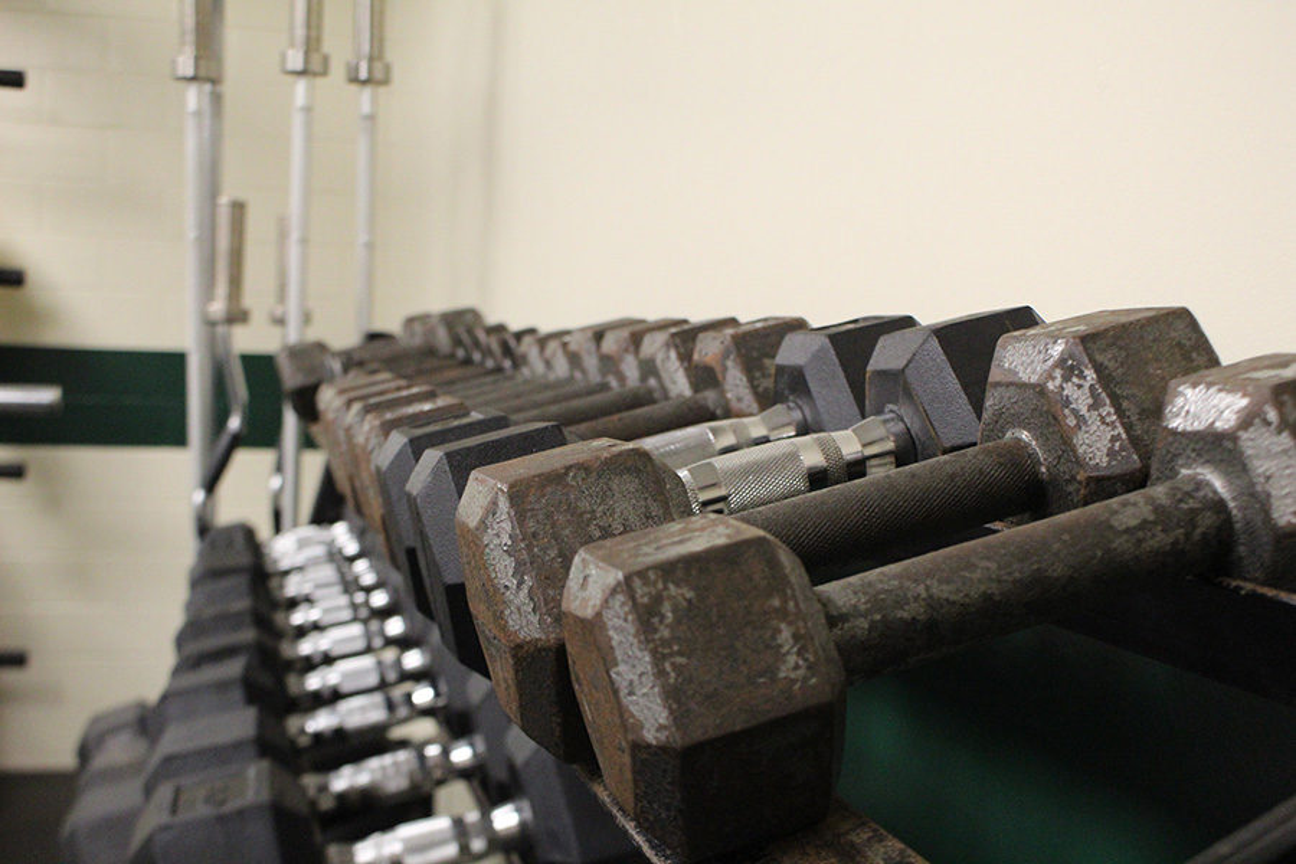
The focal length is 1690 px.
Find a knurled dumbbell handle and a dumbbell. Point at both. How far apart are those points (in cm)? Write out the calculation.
Knurled dumbbell handle: pixel (1026, 575), depth ~ 58.7 cm
Dumbbell: pixel (645, 493), depth ~ 63.6 cm
Offset in the image plane ~ 13.5 cm
Depth offset = 63.6 - 58.7 = 4.9 cm
Total distance = sqrt(offset in the image plane**2 + depth offset**2) = sqrt(13.5**2 + 4.9**2) = 14.4 cm
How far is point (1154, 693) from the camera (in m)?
0.84
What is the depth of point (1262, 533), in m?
0.59
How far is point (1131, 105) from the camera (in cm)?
90.8
